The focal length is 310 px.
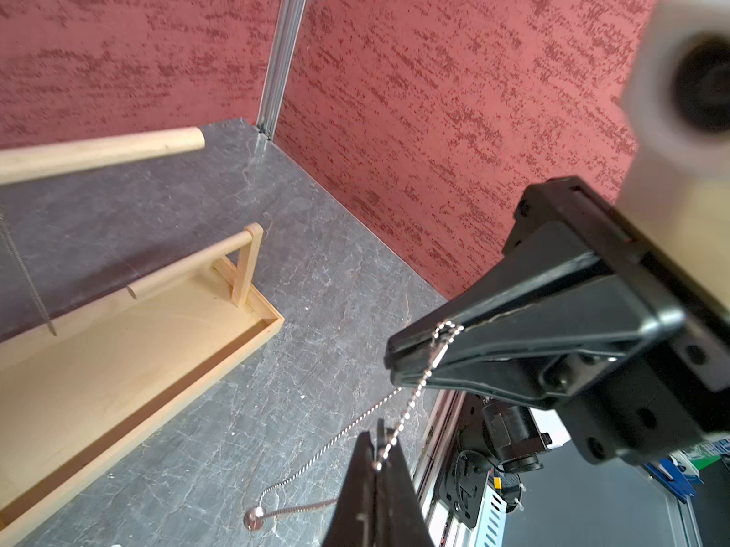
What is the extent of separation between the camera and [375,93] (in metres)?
0.65

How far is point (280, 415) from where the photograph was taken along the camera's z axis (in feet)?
1.37

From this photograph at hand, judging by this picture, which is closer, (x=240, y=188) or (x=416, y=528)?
(x=416, y=528)

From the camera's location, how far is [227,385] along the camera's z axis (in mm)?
411

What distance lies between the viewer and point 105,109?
51.7 centimetres

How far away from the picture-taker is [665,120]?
0.245ft

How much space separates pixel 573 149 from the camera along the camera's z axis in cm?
51.1

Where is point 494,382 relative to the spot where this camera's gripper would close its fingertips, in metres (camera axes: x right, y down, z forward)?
(0.050, -0.008, 0.030)

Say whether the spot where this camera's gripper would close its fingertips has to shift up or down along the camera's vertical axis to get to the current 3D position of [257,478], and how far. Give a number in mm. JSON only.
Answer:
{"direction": "down", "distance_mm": 175}

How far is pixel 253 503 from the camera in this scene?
353mm

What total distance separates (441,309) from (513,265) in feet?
0.10

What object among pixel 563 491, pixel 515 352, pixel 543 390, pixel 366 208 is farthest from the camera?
pixel 366 208

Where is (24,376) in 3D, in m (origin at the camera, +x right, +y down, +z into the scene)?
(-0.351, 0.099, 0.331)

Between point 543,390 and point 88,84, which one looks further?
point 88,84

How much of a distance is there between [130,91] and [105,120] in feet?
0.20

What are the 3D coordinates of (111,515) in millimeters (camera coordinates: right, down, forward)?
(-241, 215, 303)

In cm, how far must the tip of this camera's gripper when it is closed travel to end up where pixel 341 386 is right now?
39.9

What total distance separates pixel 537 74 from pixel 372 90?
12.26 inches

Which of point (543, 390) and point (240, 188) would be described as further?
point (240, 188)

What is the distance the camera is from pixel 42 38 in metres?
0.41

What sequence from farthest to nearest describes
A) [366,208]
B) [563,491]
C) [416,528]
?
[366,208], [563,491], [416,528]

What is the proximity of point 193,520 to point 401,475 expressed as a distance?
0.36 m

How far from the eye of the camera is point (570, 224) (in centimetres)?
11.4

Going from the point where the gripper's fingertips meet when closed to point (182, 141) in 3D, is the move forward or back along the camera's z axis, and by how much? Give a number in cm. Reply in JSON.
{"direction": "forward", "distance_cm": 18.7}

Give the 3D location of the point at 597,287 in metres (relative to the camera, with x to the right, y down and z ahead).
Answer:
(0.078, 0.004, 0.100)

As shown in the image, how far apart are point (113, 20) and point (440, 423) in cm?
75.1

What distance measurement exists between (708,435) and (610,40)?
560 mm
